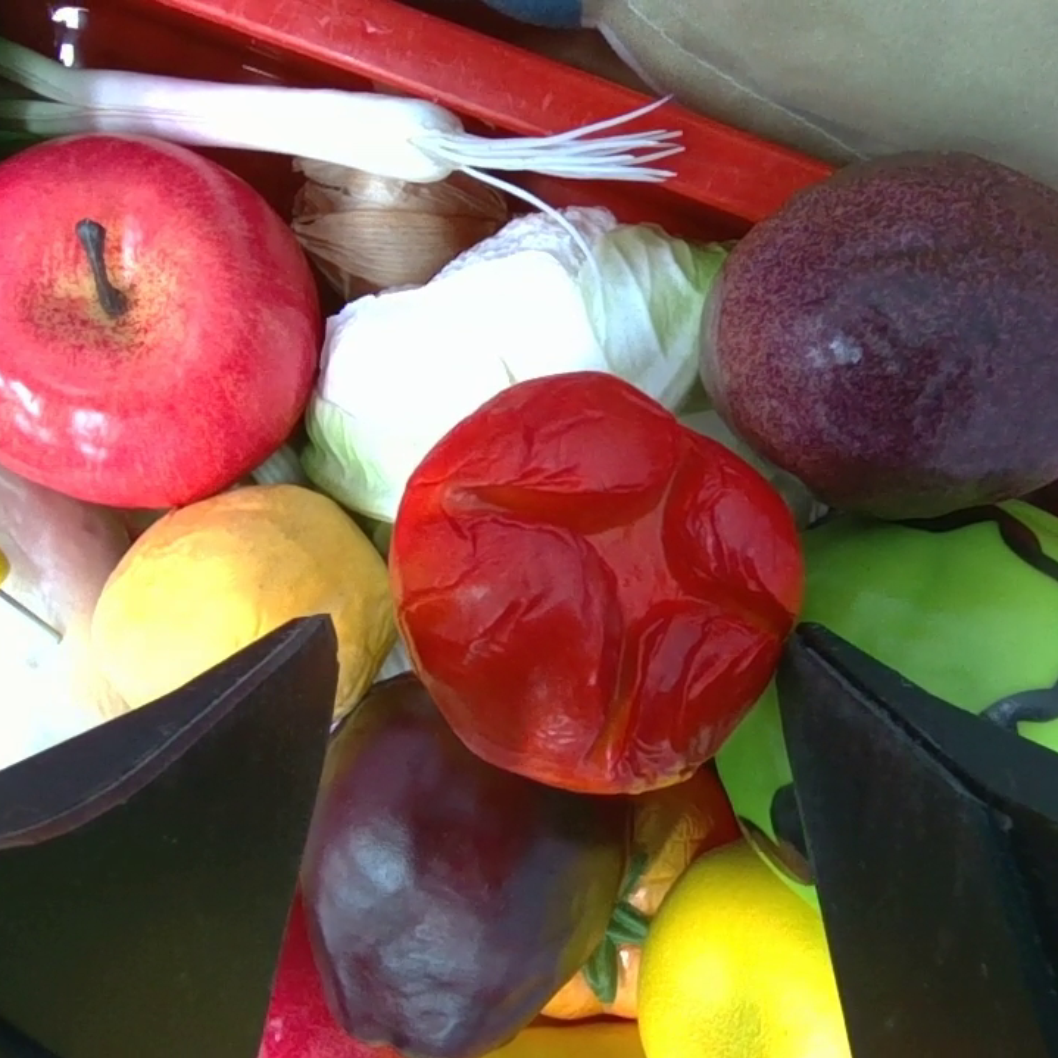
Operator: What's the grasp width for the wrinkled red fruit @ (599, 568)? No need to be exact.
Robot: 2 in
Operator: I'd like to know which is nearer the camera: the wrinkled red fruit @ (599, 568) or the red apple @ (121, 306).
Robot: The wrinkled red fruit
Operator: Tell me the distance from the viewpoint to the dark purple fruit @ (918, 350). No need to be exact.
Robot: 5 in
